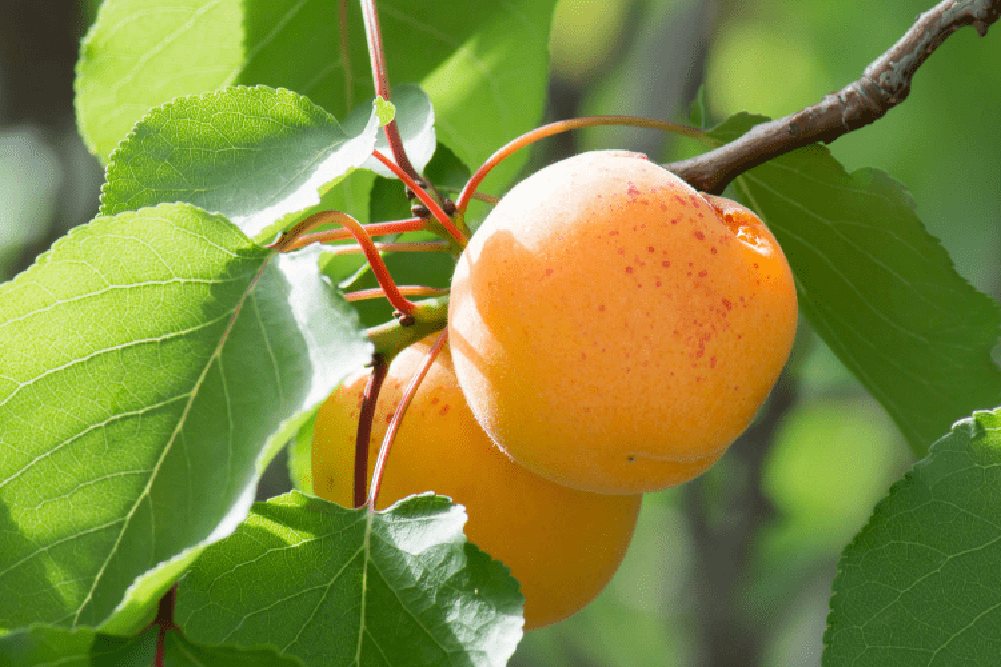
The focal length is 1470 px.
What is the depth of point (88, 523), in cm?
18.2
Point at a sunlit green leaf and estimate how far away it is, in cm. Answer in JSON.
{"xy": [238, 156], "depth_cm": 21.5}
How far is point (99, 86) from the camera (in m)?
0.276
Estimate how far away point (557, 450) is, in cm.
19.2
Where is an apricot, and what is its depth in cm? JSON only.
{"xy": [619, 324], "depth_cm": 18.5}
